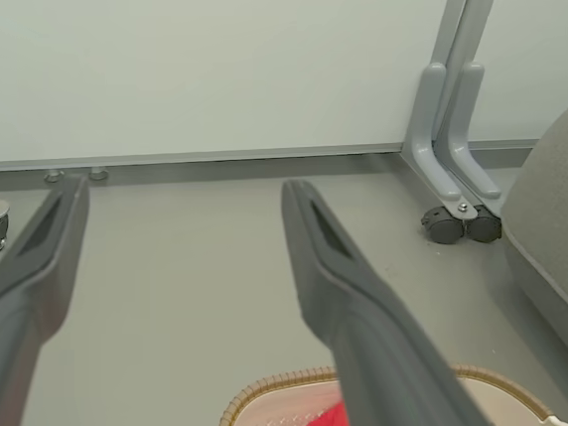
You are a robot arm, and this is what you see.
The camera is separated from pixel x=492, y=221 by 34 in.
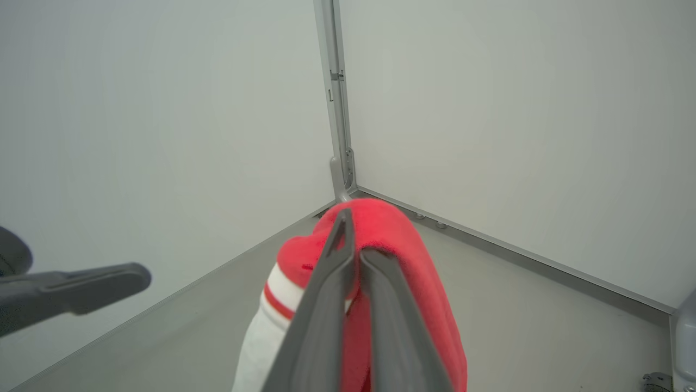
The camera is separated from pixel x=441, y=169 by 31 in.
